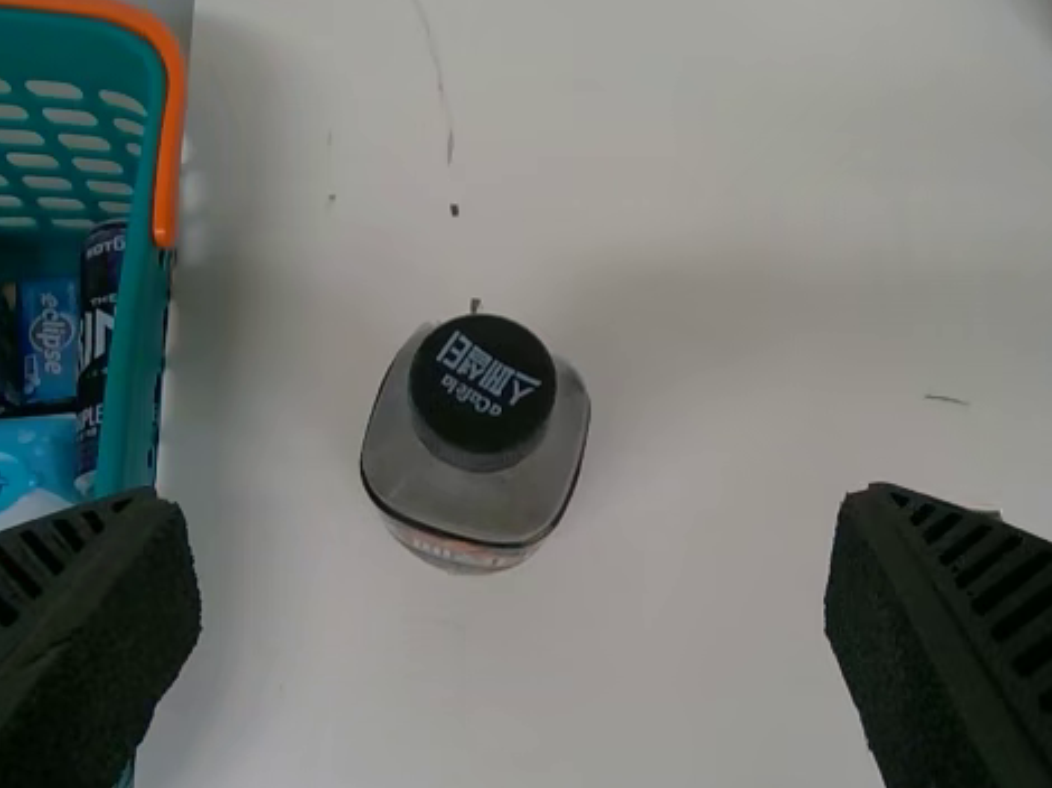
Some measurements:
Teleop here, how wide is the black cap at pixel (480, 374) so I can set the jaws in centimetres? 3.6 centimetres
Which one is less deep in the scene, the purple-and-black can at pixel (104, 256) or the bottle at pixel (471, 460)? the bottle
